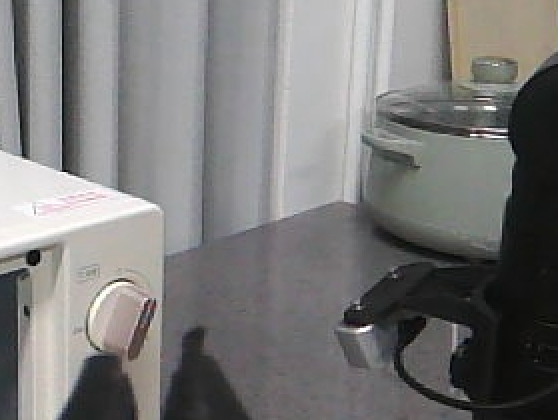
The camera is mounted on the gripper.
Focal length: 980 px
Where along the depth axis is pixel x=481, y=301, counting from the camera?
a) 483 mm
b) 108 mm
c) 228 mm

a)

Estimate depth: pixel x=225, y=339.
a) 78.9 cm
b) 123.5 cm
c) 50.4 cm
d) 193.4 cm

a)

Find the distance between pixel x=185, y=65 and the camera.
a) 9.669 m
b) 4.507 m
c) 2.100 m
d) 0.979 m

d)

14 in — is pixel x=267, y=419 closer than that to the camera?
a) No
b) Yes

a)

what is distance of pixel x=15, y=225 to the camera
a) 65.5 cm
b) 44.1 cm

b)

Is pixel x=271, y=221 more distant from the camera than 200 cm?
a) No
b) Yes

a)

